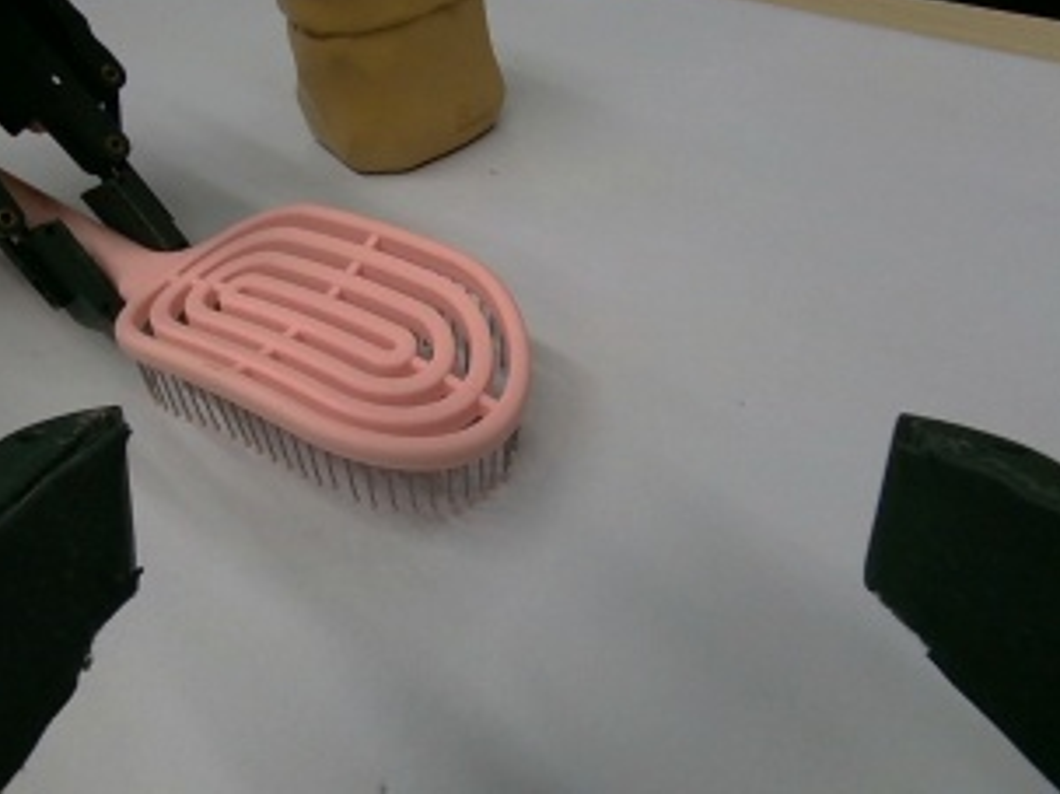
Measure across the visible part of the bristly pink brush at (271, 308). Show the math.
Physical size ~ 7.0 cm
Endpoints: (228, 427), (308, 207)
Size in pixels = sqrt((308 - 228)**2 + (427 - 207)**2) = 234 px
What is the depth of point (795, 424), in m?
0.201
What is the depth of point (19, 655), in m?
0.066
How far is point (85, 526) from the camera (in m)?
0.075
